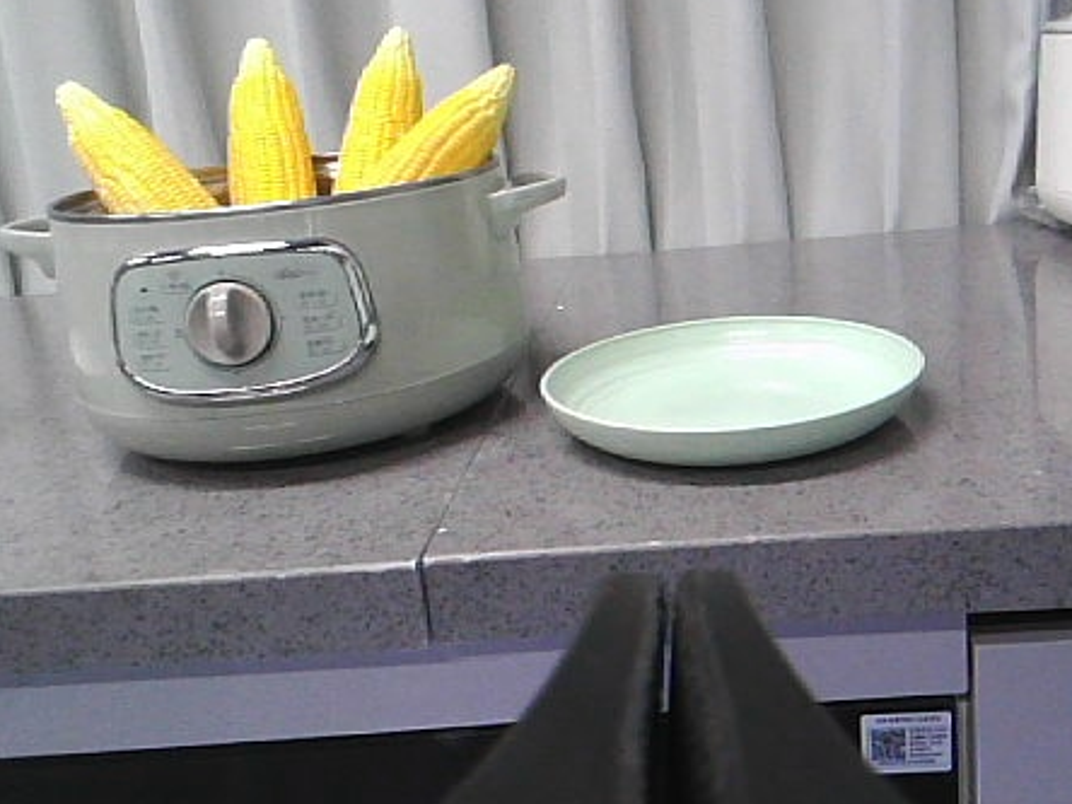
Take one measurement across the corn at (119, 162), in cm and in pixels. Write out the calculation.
Real size ≈ 4.3 cm
Edge pixels: (94, 189), (150, 132)
Size in pixels = √((150 − 94)² + (189 − 132)²) = 80 px
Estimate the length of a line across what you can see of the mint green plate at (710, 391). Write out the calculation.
Real size ≈ 18.8 cm
Edge pixels: (542, 391), (911, 391)
Size in pixels = 911 − 542 = 369 px
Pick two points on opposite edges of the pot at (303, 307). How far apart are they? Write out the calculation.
Real size ≈ 22.7 cm
Edge pixels: (70, 341), (519, 276)
Size in pixels = √((519 − 70)² + (341 − 276)²) = 454 px
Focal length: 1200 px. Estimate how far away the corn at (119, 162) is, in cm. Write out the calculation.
Depth = focal length × real size ÷ size in pixels = 1200 × 4.3 ÷ 80 = 64.5 cm
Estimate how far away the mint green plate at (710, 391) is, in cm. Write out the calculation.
Depth = focal length × real size ÷ size in pixels = 1200 × 18.8 ÷ 369 = 61.1 cm
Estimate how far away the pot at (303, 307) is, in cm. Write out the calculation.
Depth = focal length × real size ÷ size in pixels = 1200 × 22.7 ÷ 454 = 60.0 cm
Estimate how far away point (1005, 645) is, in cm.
50.8
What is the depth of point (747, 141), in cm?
107.3
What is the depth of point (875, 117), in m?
1.073
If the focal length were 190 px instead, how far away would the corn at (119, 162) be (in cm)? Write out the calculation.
Depth = focal length × real size ÷ size in pixels = 190 × 4.3 ÷ 80 = 10.2 cm
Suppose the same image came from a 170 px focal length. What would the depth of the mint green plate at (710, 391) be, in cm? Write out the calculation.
Depth = focal length × real size ÷ size in pixels = 170 × 18.8 ÷ 369 = 8.7 cm
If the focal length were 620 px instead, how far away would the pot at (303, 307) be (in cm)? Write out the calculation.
Depth = focal length × real size ÷ size in pixels = 620 × 22.7 ÷ 454 = 31.0 cm
